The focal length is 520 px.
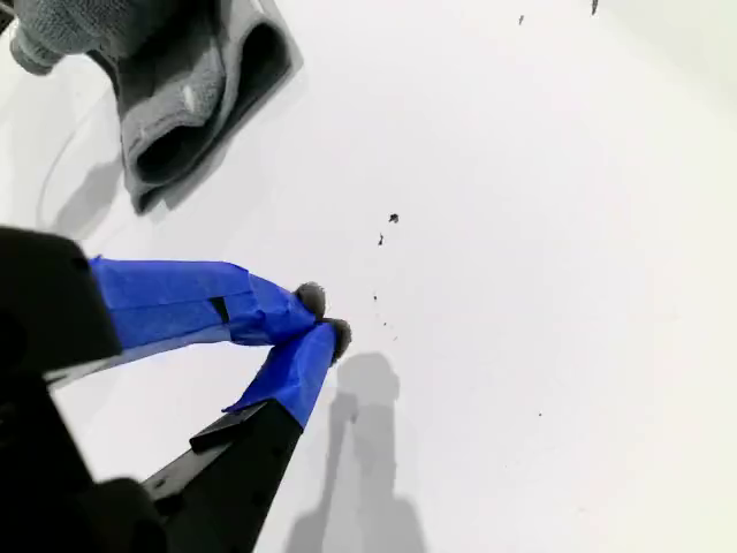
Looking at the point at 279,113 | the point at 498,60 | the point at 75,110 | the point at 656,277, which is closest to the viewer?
the point at 656,277

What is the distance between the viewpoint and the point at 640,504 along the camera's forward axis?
11.4 centimetres

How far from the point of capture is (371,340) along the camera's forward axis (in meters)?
0.168

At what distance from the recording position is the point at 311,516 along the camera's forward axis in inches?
6.31

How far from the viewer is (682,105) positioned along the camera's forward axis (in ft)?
0.434

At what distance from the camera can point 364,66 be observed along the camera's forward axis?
21.1 cm

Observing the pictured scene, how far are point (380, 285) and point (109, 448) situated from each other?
147 mm

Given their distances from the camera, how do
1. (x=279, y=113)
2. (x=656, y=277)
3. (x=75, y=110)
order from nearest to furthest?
(x=656, y=277)
(x=279, y=113)
(x=75, y=110)

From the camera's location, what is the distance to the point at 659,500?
112 mm

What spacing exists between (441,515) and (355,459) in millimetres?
32

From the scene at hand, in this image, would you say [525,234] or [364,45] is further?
[364,45]

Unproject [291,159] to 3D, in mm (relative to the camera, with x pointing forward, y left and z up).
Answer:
(220, 34, 49)

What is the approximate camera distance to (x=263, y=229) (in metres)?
0.216

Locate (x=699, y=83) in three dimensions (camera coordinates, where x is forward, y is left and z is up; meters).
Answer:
(0.131, -0.082, 0.048)

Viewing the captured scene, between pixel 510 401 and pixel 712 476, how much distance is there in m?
0.045

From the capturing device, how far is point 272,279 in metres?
0.204

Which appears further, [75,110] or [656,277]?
[75,110]

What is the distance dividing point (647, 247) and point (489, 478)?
70 mm

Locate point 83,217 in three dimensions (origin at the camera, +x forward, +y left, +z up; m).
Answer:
(0.324, 0.179, 0.037)

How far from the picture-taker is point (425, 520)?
0.457ft

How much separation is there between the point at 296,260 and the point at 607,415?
0.121m

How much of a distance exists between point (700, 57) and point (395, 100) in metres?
0.098

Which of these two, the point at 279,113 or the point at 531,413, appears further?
the point at 279,113
